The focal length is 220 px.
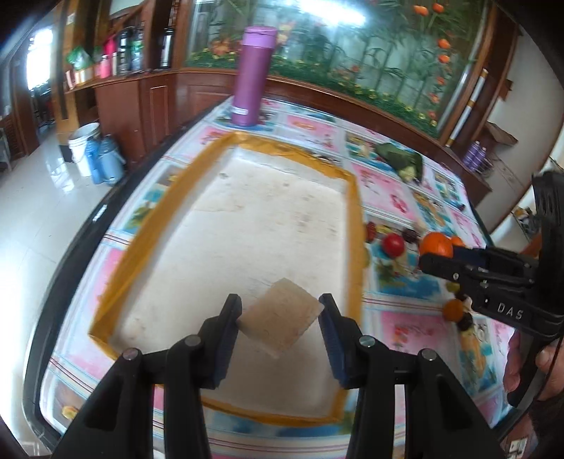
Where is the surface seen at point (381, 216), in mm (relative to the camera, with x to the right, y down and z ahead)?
(157, -41, 303)

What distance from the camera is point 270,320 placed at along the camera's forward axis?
0.304 ft

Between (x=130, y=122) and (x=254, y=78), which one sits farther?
(x=130, y=122)

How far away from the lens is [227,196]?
0.823ft

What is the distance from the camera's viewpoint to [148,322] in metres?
0.147

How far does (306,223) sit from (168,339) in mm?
191

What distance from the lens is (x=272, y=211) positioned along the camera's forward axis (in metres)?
0.253

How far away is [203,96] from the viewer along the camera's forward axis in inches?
40.74

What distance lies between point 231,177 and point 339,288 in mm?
191

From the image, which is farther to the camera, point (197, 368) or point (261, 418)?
point (261, 418)

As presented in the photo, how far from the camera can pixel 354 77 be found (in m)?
0.942

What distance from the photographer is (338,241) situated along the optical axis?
247 mm

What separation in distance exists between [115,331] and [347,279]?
216mm

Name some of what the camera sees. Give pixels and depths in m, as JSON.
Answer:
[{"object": "pale beige fruit chunk", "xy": [279, 321], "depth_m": 0.092}]

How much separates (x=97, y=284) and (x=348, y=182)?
0.325 metres

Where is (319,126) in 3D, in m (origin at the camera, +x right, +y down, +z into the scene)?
(0.099, -0.279, 0.459)

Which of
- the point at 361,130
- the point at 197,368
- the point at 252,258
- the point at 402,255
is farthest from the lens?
the point at 361,130

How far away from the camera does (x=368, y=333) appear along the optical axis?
18.7 cm
